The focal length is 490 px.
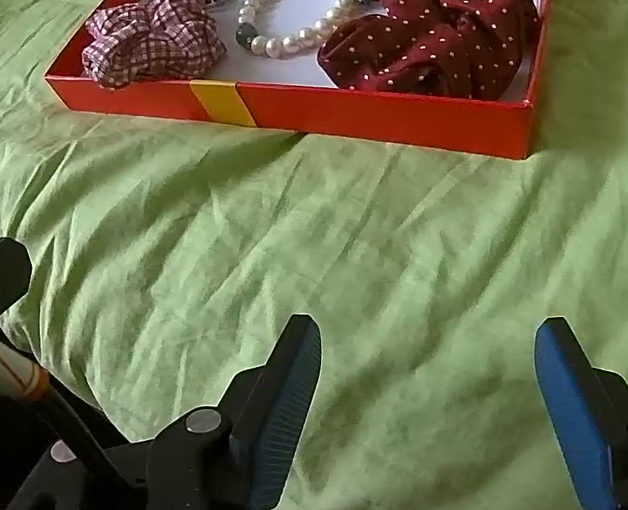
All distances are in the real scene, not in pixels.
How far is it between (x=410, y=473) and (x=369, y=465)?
14 mm

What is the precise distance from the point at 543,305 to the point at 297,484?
104 mm

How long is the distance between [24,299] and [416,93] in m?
0.211

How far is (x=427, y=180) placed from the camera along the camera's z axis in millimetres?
179

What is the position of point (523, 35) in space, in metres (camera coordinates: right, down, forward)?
(0.079, -0.086, 0.163)

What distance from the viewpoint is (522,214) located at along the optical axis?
16.2cm

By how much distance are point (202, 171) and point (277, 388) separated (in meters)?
0.134

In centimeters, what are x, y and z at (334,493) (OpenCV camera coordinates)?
(0.3, 8.0, 15.0)

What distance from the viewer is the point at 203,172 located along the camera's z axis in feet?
0.679

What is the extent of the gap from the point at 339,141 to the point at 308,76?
4.1cm

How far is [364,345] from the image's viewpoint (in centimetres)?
16.3

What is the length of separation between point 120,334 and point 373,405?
11.2cm

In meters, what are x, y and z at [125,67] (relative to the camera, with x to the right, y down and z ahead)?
(-0.090, -0.080, 0.199)

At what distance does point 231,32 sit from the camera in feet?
0.807

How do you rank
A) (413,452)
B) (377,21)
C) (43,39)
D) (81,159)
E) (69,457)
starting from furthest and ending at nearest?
(43,39)
(81,159)
(377,21)
(413,452)
(69,457)

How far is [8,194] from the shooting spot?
23.4 centimetres

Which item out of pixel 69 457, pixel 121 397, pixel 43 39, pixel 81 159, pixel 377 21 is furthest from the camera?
pixel 43 39

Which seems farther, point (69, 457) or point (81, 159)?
point (81, 159)

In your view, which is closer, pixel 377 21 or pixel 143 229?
pixel 377 21

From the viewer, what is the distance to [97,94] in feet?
0.783

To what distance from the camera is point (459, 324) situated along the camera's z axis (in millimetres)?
155

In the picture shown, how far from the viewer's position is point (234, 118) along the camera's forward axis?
210 mm

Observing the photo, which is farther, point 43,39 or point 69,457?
point 43,39
